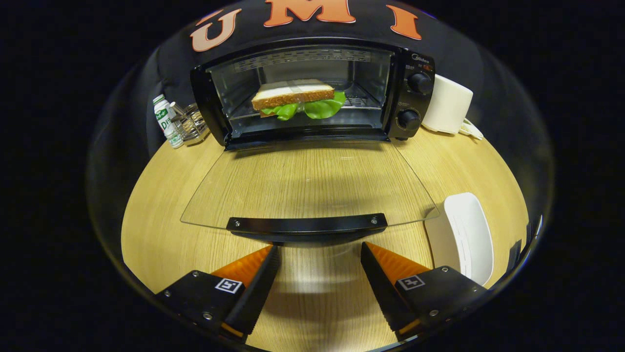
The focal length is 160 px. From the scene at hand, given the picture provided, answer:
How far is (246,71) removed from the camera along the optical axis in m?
0.211

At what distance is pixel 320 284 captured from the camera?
122mm

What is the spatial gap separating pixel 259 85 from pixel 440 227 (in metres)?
0.438

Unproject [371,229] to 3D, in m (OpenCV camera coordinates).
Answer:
(0.045, 0.044, 0.122)

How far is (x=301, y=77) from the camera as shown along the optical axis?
0.312 metres

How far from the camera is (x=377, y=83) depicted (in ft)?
0.668

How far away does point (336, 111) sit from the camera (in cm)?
18.1

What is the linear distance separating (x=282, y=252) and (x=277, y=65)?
40.7 centimetres

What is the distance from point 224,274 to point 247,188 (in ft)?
0.468

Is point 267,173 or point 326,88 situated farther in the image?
point 267,173

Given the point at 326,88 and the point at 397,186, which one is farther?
the point at 397,186

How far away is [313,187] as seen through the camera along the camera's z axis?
0.664ft

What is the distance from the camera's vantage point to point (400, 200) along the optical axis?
182 mm

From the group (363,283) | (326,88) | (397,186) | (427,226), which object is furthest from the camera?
(397,186)

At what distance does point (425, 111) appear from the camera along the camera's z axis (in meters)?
0.182

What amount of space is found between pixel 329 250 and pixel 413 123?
0.231 metres

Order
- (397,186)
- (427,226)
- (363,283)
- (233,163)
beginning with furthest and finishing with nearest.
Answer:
1. (233,163)
2. (397,186)
3. (427,226)
4. (363,283)

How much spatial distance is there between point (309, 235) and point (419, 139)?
1.014 feet

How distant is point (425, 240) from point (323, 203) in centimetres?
13.4

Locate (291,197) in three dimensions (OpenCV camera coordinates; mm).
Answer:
(-31, 21, 192)

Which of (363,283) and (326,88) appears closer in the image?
(363,283)

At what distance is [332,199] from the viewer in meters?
0.188

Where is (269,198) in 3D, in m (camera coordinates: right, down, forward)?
(-0.059, 0.022, 0.193)
